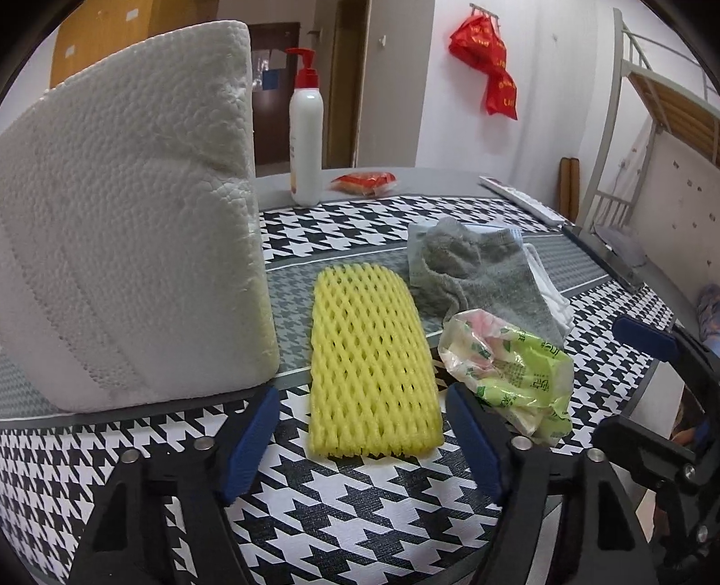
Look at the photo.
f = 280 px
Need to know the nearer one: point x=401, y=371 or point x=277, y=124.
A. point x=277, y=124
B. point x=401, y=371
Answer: B
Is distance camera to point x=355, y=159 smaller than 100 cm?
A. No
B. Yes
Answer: A
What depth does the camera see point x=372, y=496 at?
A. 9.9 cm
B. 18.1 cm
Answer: A
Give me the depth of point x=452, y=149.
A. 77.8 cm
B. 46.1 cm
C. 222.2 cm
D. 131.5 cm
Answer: D
